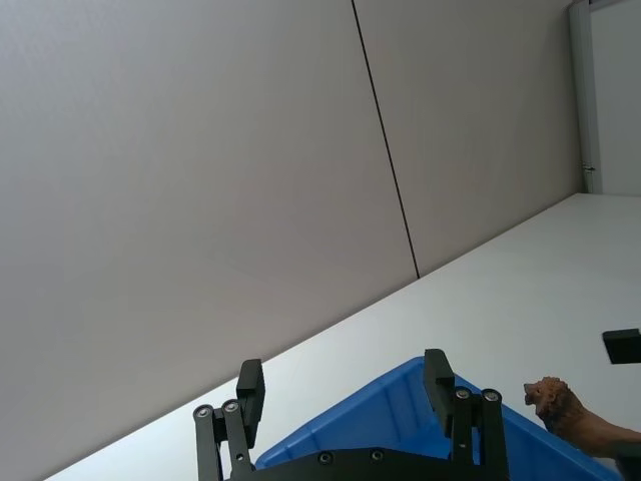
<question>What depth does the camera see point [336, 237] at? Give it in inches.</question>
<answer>In camera coordinates, point [336, 237] has a depth of 22.6in.</answer>
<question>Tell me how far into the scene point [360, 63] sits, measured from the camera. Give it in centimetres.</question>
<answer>Point [360, 63] lies at roughly 55.0cm from the camera.</answer>
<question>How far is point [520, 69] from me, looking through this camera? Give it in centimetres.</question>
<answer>Relative to the camera, point [520, 69] sits at a depth of 67.5cm.</answer>
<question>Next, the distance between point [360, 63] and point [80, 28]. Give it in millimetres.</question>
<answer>Point [80, 28] lies at a distance from point [360, 63] of about 337mm.</answer>
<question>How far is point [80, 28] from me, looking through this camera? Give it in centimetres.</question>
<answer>From the viewpoint of this photo, point [80, 28] is 40.5cm away.</answer>
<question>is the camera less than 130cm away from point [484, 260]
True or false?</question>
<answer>true</answer>
